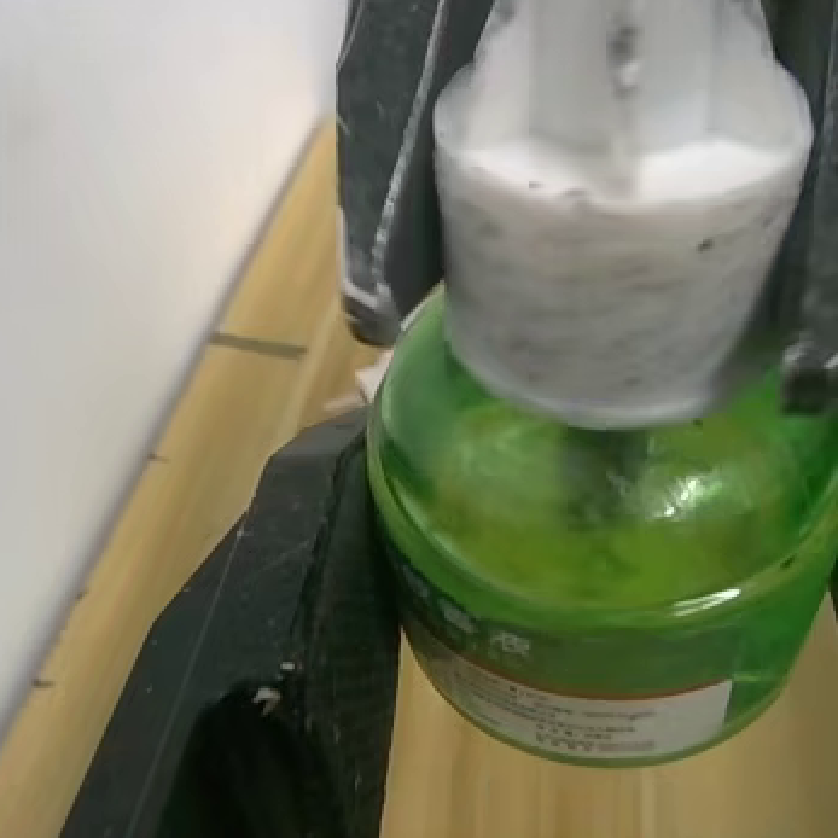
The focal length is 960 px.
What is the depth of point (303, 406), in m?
0.424
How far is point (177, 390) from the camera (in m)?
0.491
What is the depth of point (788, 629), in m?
0.075
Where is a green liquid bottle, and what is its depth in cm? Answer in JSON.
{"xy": [612, 590], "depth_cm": 6.7}
